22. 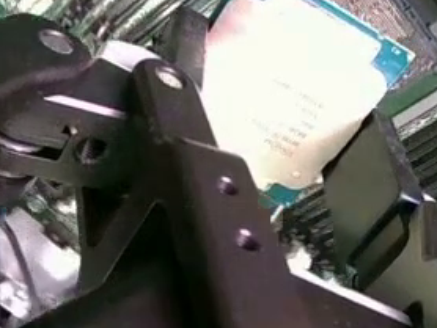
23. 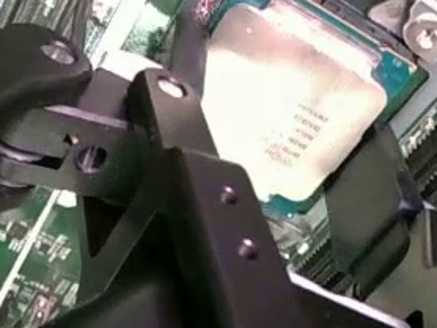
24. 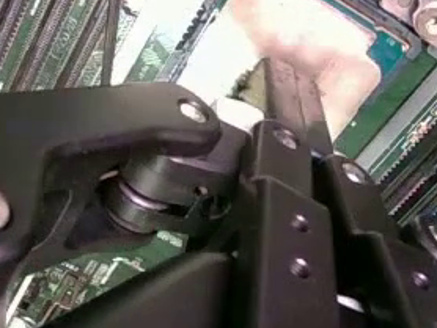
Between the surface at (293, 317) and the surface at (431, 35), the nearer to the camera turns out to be the surface at (293, 317).
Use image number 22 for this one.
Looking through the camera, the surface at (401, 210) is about 12.9 cm away.
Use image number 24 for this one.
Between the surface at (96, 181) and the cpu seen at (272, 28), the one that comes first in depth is the surface at (96, 181).
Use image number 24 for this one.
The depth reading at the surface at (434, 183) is 17.5 cm.
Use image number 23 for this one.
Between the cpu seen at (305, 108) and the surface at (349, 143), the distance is 1.5 cm.
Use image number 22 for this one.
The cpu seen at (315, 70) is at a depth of 14.6 cm.
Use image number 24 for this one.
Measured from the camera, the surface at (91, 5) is 15.7 cm away.
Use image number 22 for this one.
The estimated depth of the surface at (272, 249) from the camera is 8.3 cm.
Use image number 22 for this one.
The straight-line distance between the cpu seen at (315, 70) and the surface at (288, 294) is 8.0 cm.
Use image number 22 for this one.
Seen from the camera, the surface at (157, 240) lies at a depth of 9.3 cm.
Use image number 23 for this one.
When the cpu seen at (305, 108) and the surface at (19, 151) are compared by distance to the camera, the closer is the surface at (19, 151).
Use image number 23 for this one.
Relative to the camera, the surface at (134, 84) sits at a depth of 11.5 cm.
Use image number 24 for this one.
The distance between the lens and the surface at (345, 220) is 11.3 cm.
